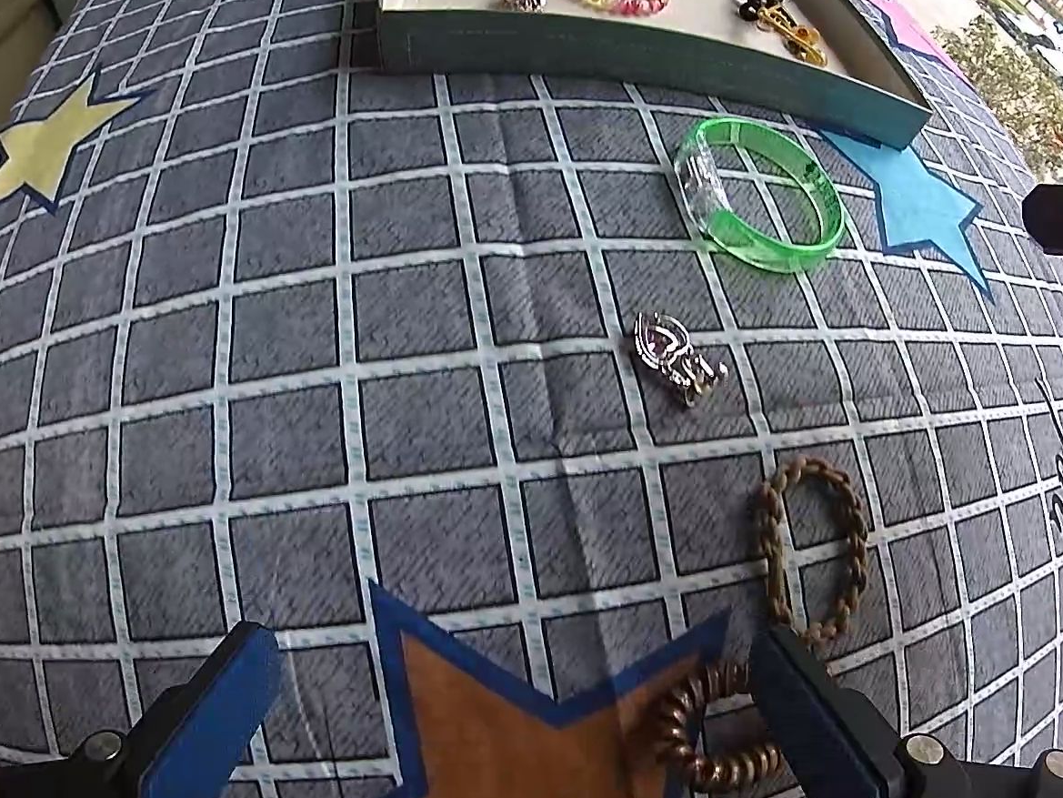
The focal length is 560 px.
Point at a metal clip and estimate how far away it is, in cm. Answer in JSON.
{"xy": [664, 346], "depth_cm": 17.2}
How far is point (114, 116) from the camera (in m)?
0.19
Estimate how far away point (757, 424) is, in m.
0.17
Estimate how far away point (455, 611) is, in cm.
15.1
